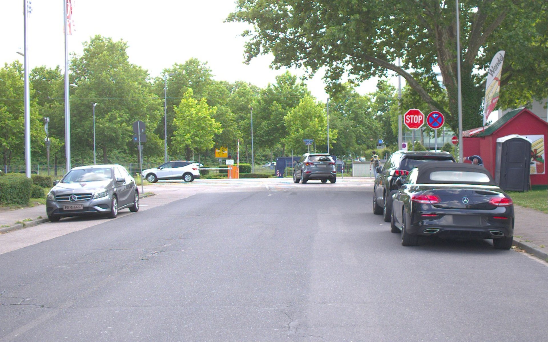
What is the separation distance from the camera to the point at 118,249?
644 inches

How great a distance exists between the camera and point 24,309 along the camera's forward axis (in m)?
9.99

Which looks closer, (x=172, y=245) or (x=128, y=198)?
(x=172, y=245)

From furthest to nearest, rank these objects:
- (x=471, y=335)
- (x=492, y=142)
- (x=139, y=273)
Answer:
(x=492, y=142) > (x=139, y=273) > (x=471, y=335)

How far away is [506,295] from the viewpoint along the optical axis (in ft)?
35.6

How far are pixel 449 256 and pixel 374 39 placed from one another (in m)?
31.4

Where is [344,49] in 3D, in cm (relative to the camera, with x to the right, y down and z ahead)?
(349, -568, 4736)

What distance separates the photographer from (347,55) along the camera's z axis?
154 ft

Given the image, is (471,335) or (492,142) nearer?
(471,335)

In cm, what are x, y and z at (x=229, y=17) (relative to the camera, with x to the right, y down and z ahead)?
(-202, -716, 4692)

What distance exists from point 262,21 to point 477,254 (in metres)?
33.6

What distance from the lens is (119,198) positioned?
83.7 ft

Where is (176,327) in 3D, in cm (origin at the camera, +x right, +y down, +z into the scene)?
(-85, 141, 866)

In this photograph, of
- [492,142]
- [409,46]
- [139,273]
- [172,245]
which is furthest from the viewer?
[409,46]

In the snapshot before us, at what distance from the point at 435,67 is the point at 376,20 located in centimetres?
796

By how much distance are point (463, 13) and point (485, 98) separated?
4.01m

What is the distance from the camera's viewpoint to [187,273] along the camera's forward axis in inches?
502

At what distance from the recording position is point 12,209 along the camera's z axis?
28.8 m

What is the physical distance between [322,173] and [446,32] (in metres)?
13.5

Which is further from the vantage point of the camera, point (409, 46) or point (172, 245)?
point (409, 46)

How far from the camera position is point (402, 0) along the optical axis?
39.7m

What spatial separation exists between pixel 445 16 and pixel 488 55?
41.9 ft

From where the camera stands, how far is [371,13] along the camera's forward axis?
40835 mm
